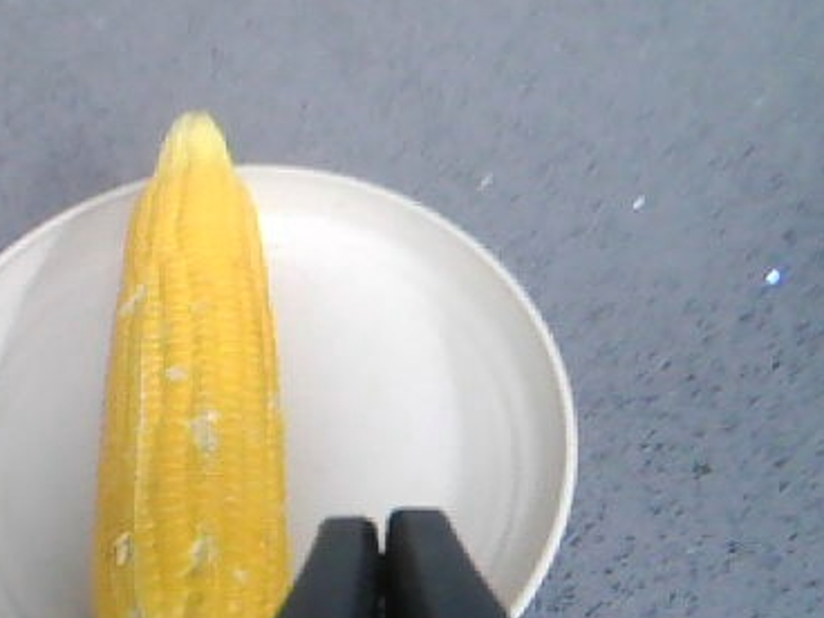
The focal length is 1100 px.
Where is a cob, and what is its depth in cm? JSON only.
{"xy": [191, 540], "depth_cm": 27.6}
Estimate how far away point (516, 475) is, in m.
0.325
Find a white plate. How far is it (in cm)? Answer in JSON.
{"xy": [419, 366], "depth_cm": 35.6}
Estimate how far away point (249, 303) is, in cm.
32.2
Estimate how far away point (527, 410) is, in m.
0.335
